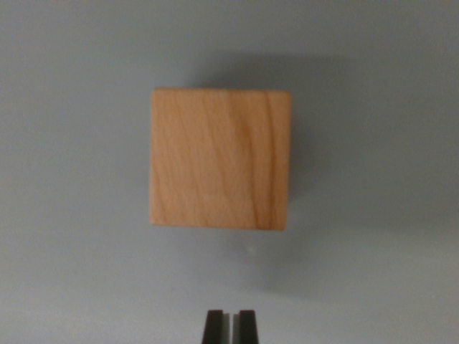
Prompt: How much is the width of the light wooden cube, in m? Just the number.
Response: 0.04

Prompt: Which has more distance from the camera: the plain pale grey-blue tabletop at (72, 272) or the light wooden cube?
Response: plain pale grey-blue tabletop

